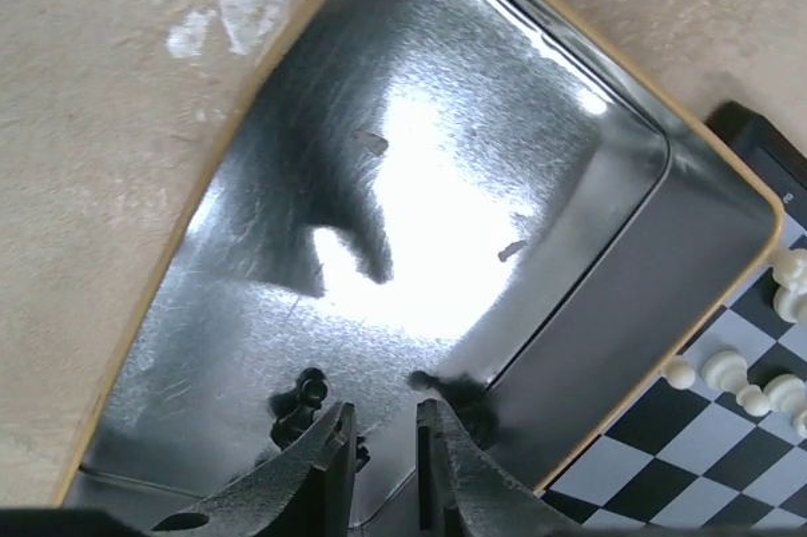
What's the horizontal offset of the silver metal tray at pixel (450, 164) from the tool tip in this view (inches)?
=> right: 0.6 inches
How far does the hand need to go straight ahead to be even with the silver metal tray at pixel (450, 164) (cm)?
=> 5.4 centimetres
